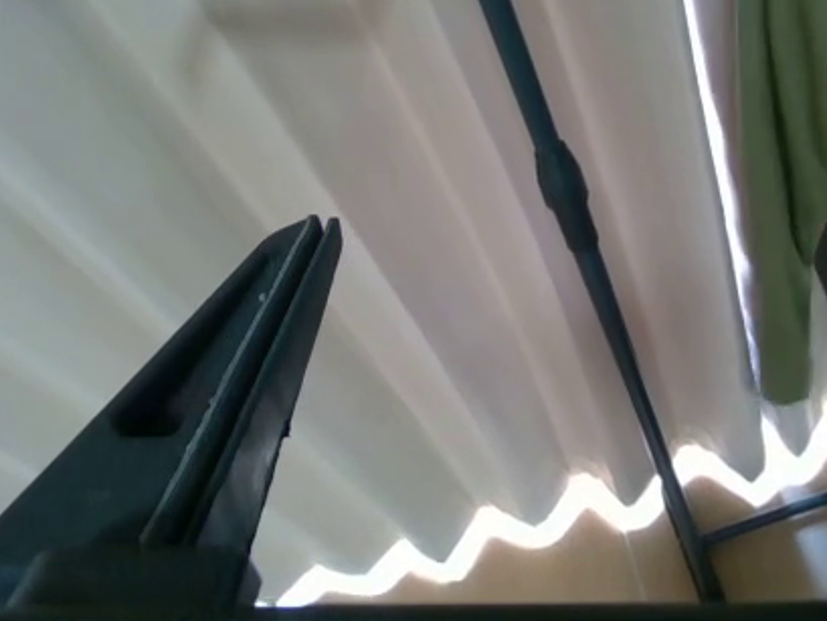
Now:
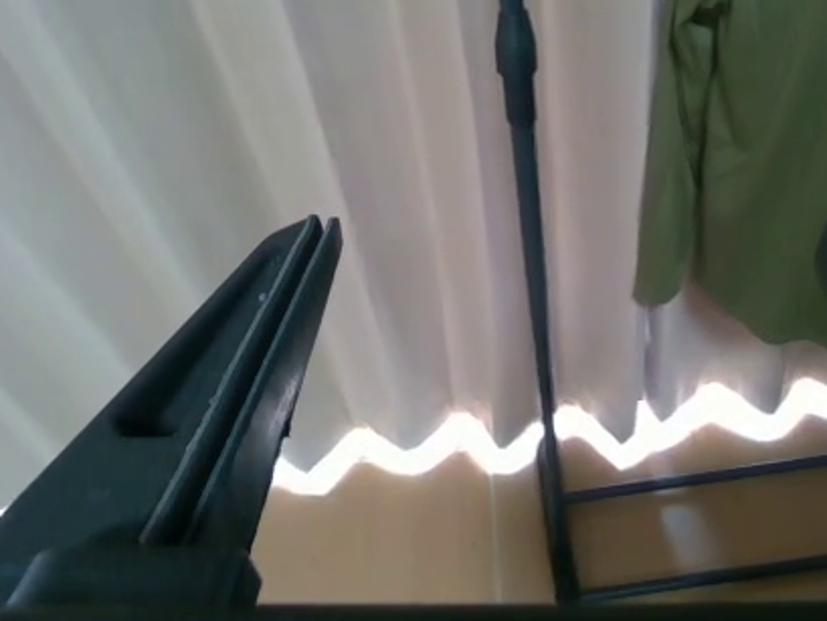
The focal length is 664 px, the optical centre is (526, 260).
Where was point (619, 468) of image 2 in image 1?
[755, 504]
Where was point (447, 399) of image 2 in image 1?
[562, 466]
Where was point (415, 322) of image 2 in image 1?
[514, 409]
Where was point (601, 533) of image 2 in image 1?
[745, 569]
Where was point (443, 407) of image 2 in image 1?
[561, 475]
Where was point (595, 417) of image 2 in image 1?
[718, 456]
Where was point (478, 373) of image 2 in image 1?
[587, 439]
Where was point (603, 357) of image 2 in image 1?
[710, 395]
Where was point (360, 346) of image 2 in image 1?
[466, 442]
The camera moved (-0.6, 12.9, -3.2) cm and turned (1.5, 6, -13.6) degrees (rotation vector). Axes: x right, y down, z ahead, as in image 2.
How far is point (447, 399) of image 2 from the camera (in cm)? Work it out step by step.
In image 1: (562, 466)
Lens distortion: small
Without the rotation = (562, 466) rotated by (-1.5, -6, 13.6) degrees = (441, 480)
Parallax in y = 480 - 399 = 81 px
Pixels from centre = 480 - 260 = 220 px
Depth = (focal length × move down - pixels from centre × move ahead) / parallax = (664 × 12.9 - 220 × (-3.2)) / 81 = (8565.6 - (-704)) / 81 = 9269.6 / 81 = 114.4 cm
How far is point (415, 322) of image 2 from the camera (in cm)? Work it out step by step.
In image 1: (514, 409)
Lens distortion: small
Without the rotation = (514, 409) rotated by (-1.5, -6, 13.6) degrees = (407, 413)
Parallax in y = 413 - 322 = 91 px
Pixels from centre = 413 - 260 = 153 px
Depth = (focal length × move down - pixels from centre × move ahead) / parallax = (664 × 12.9 - 153 × (-3.2)) / 91 = (8565.6 - (-489.6)) / 91 = 9055.2 / 91 = 99.5 cm
